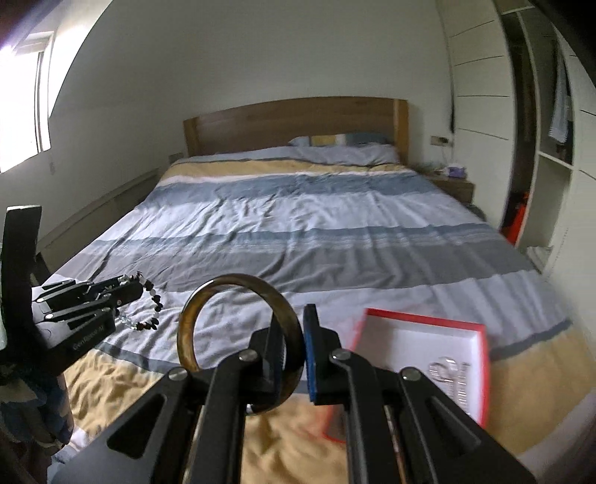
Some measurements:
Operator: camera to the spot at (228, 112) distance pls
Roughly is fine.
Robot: 156cm.
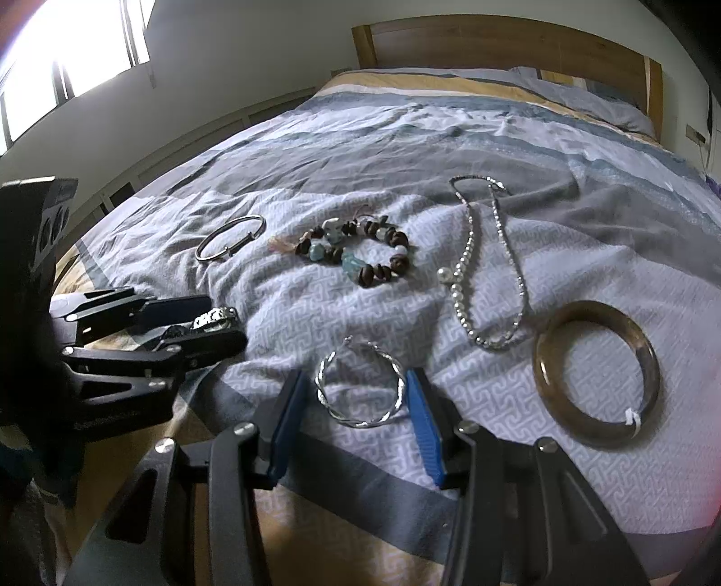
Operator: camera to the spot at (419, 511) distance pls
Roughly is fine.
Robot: 7cm.
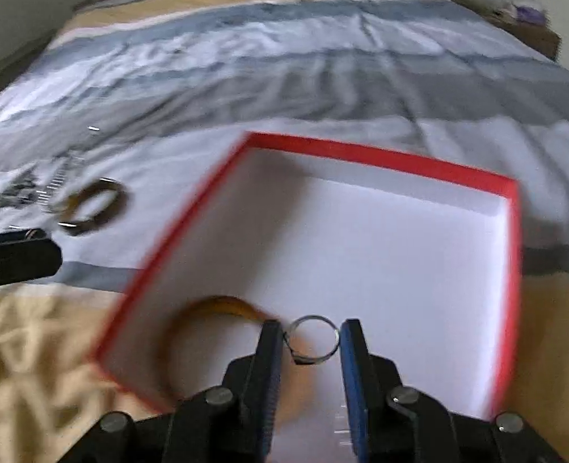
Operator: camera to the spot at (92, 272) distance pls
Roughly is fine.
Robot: 25cm.
